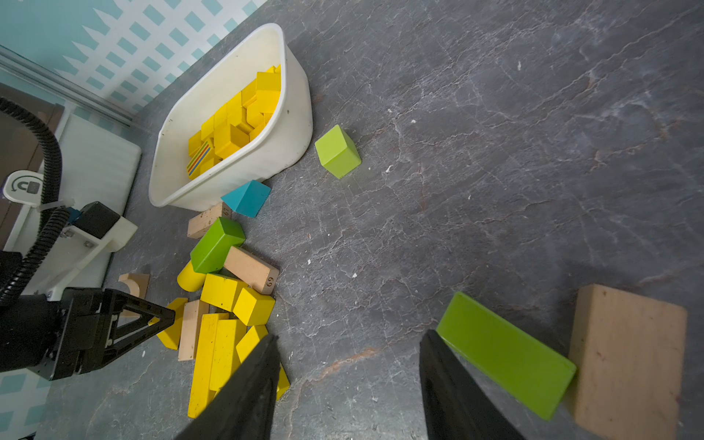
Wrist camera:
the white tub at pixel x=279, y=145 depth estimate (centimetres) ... 25.7
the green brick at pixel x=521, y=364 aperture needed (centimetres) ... 2.8
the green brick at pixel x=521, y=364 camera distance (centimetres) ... 12.4
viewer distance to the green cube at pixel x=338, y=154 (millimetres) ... 225
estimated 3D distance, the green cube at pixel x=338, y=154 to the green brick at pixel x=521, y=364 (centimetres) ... 18.4
